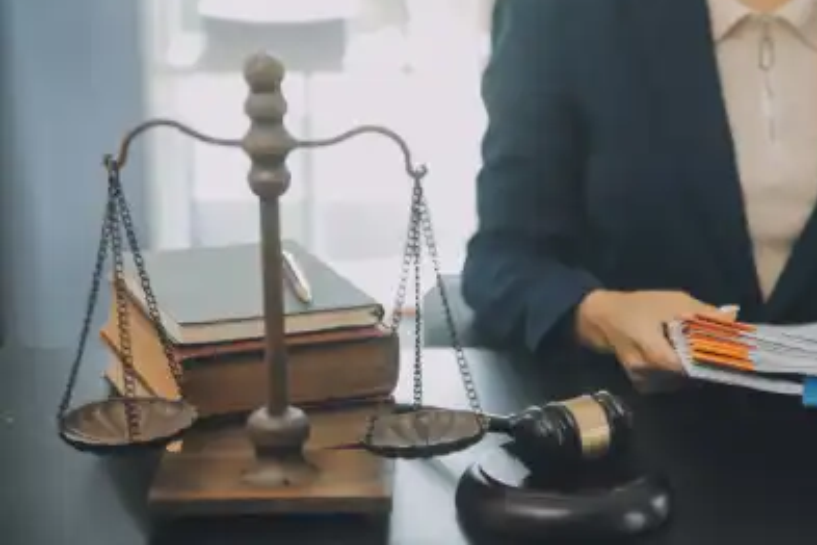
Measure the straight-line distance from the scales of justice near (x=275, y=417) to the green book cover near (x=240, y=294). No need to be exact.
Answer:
0.2 meters
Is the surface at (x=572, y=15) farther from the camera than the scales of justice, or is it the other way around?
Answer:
the surface at (x=572, y=15)
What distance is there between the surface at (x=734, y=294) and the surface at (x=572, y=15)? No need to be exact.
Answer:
0.3 meters
